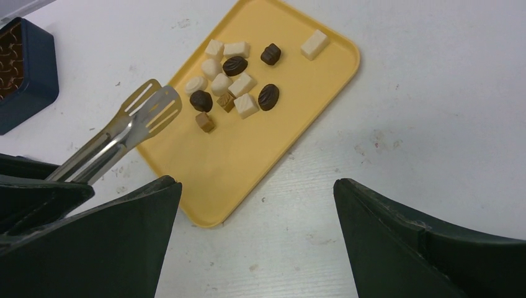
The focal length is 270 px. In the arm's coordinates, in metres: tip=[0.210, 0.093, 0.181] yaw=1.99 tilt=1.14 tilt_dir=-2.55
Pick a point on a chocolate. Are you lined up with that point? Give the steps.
Chocolate: at (239, 84)
Where the gripper would land, going straight down: (310, 199)
Error right in the picture ~ -0.089 m
Error up in the picture ~ 0.156 m
Picture right, in the arm's axes = (cos(yaw), sin(yaw)) = (cos(1.99), sin(1.99)) = (-0.407, 0.913)
Picture up, in the arm's axes = (-sin(yaw), cos(yaw)) = (-0.913, -0.407)
Move = error right * picture right + error up * picture up = -0.089 * (-0.407, 0.913) + 0.156 * (-0.913, -0.407) = (-0.106, -0.145) m
New position = tip + move = (0.210, 0.093) + (-0.106, -0.145) = (0.104, -0.052) m
Length of the move = sqrt((-0.106)**2 + (-0.145)**2) = 0.180 m
Lined up (within 0.02 m)? 0.180 >= 0.02, so no
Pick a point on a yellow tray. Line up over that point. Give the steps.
Yellow tray: at (236, 161)
Where the gripper would land, going straight down: (310, 199)
Error right in the picture ~ -0.098 m
Error up in the picture ~ 0.051 m
Picture right, in the arm's axes = (cos(yaw), sin(yaw)) = (cos(1.99), sin(1.99)) = (-0.407, 0.913)
Picture up, in the arm's axes = (-sin(yaw), cos(yaw)) = (-0.913, -0.407)
Move = error right * picture right + error up * picture up = -0.098 * (-0.407, 0.913) + 0.051 * (-0.913, -0.407) = (-0.007, -0.110) m
New position = tip + move = (0.210, 0.093) + (-0.007, -0.110) = (0.203, -0.017) m
Length of the move = sqrt((-0.007)**2 + (-0.110)**2) = 0.110 m
Lined up to begin with (within 0.02 m)? 0.110 >= 0.02, so no
